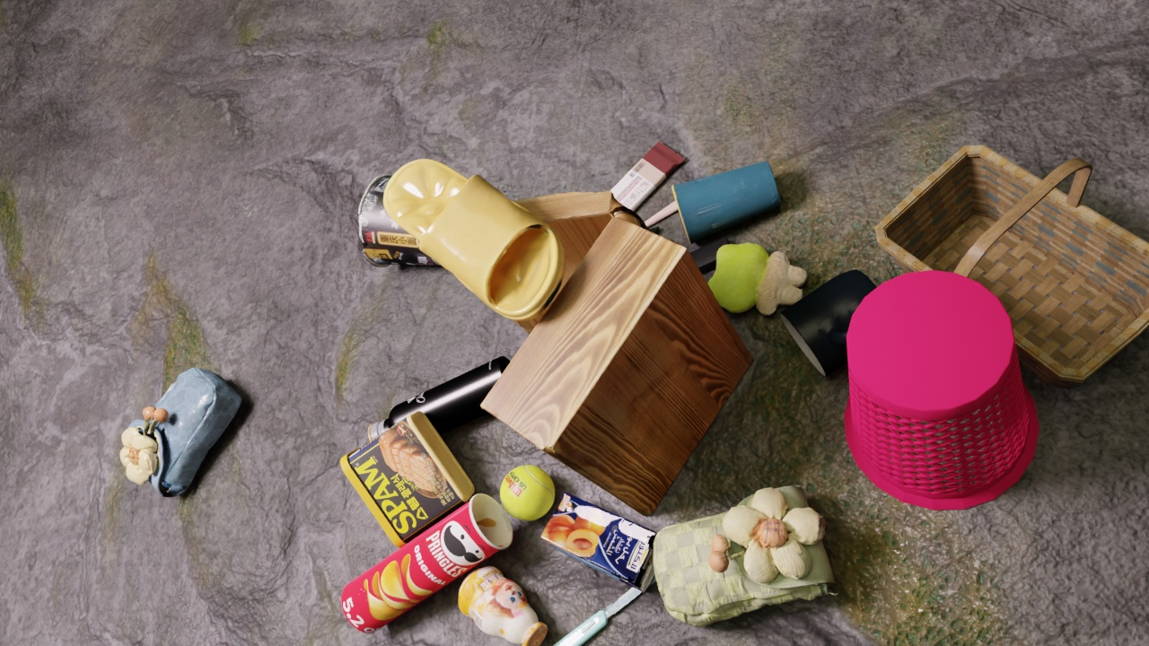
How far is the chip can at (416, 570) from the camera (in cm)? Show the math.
Edges: (344, 615), (505, 511)
Real size across the line of sight ~ 22.7 cm
Apparent size = sqrt((505 - 344)**2 + (615 - 511)**2) = 192 px
Focal length ~ 820 px
Depth = focal length * real size / apparent size = 820 * 22.7 / 192 = 96.9 cm
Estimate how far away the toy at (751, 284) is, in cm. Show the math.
Edges: (708, 281), (806, 280)
Real size across the line of sight ~ 11.7 cm
Apparent size = sqrt((806 - 708)**2 + (281 - 280)**2) = 98 px
Depth = focal length * real size / apparent size = 820 * 11.7 / 98 = 97.9 cm
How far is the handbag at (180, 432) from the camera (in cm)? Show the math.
Edges: (208, 370), (136, 483)
Real size across the line of sight ~ 20.3 cm
Apparent size = sqrt((208 - 136)**2 + (483 - 370)**2) = 134 px
Depth = focal length * real size / apparent size = 820 * 20.3 / 134 = 124.2 cm
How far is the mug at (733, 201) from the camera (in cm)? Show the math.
Edges: (679, 214), (777, 185)
Real size across the line of sight ~ 12.8 cm
Apparent size = sqrt((777 - 679)**2 + (214 - 185)**2) = 102 px
Depth = focal length * real size / apparent size = 820 * 12.8 / 102 = 102.9 cm
